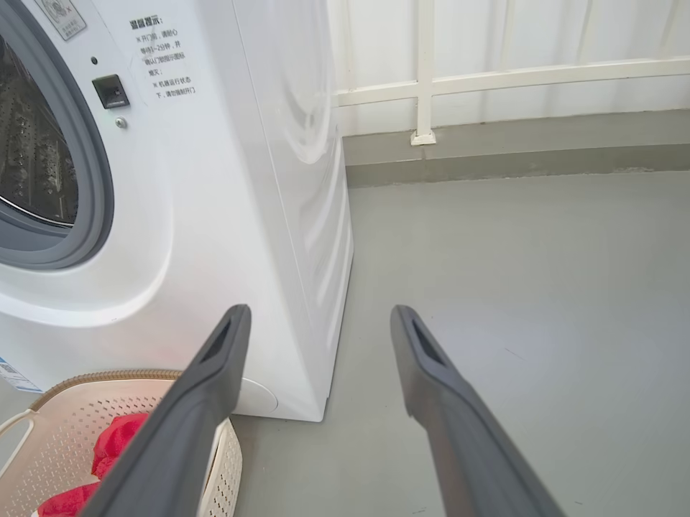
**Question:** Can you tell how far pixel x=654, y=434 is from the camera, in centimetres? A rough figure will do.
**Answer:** 43 cm

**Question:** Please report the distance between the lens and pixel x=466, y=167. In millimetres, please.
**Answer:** 938 mm

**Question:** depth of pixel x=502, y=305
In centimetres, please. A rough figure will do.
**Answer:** 61 cm

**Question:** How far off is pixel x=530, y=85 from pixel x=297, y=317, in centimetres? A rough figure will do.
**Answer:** 94 cm

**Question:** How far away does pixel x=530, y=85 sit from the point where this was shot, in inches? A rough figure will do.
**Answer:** 37 in

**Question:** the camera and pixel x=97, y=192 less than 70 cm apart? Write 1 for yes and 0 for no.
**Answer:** 1

